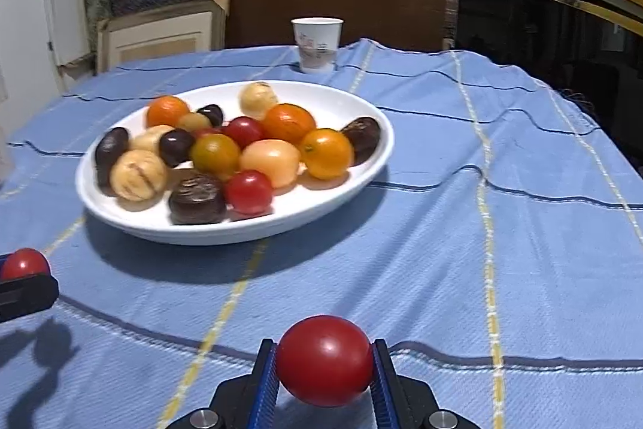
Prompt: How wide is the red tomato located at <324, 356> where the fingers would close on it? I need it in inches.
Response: 1.2 in

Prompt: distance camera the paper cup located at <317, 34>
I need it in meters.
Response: 0.460 m

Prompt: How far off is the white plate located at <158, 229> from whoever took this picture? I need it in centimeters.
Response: 18.5 cm

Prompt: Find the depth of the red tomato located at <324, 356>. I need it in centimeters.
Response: 10.7 cm

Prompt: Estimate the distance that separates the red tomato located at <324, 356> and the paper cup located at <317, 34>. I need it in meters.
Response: 0.496 m

